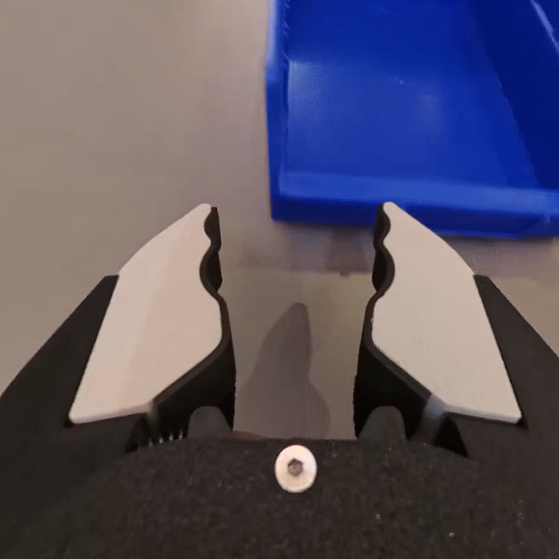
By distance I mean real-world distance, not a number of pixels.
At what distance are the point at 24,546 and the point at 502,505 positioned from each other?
61 millimetres

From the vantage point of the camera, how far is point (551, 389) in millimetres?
64

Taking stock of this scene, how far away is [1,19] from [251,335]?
30.2cm

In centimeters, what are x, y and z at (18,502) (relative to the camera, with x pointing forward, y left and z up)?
(5.7, 3.7, -3.1)

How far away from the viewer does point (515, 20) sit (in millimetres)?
236

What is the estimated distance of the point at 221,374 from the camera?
7.7 cm

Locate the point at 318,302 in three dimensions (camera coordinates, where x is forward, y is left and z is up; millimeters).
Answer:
(191, -23, -10)

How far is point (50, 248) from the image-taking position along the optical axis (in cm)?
19.1

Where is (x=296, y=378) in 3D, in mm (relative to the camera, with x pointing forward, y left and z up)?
(178, -9, -46)

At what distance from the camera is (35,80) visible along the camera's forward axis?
0.227m

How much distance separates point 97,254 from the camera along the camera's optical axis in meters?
0.192

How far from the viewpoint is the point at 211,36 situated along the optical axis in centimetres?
25.4

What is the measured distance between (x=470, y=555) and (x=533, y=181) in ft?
0.854

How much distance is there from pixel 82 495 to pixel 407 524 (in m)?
0.043

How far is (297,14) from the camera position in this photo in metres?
0.268

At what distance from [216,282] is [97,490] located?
0.062 metres

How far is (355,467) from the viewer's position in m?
0.053

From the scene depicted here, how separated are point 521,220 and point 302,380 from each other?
0.137 metres
